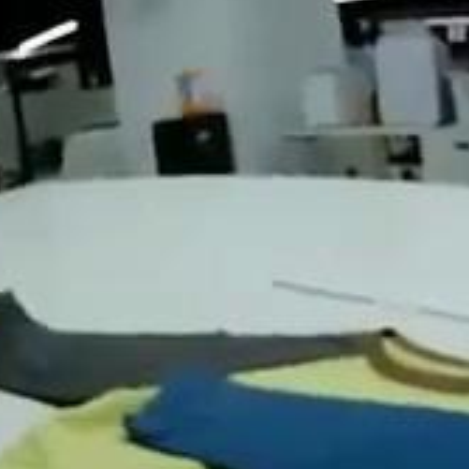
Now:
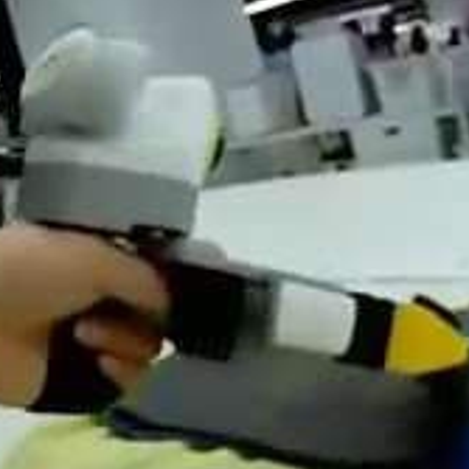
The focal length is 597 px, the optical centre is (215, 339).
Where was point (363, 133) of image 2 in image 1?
[434, 142]
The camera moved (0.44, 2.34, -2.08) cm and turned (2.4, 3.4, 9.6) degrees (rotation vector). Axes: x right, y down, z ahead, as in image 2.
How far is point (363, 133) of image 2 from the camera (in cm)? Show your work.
In image 1: (434, 142)
Lens distortion: too large to triangulate
Depth by eye ≈ 242.5 cm
